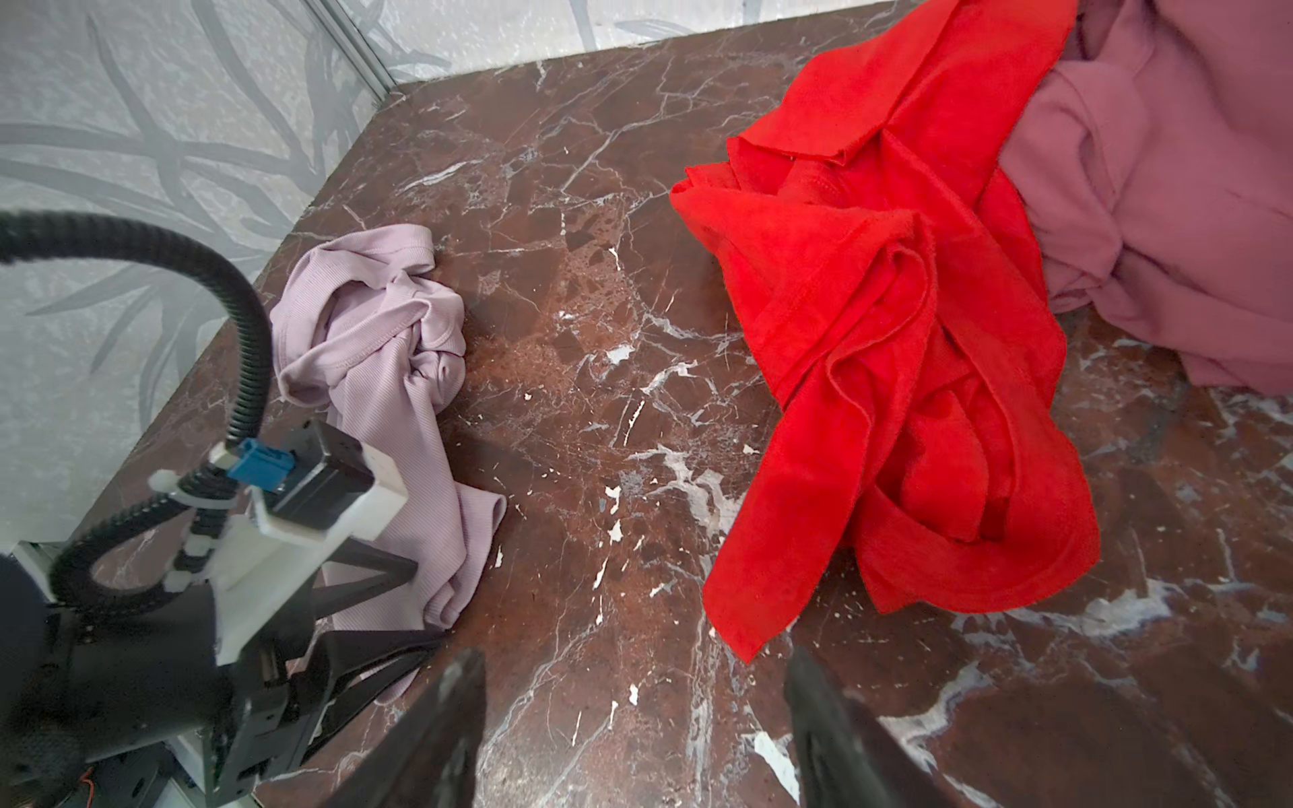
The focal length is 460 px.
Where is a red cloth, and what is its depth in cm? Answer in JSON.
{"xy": [859, 220], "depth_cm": 19.6}
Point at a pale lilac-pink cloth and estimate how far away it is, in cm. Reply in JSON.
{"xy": [1147, 155], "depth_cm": 20.6}
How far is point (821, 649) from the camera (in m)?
0.22
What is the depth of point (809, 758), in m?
0.08
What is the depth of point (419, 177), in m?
0.56
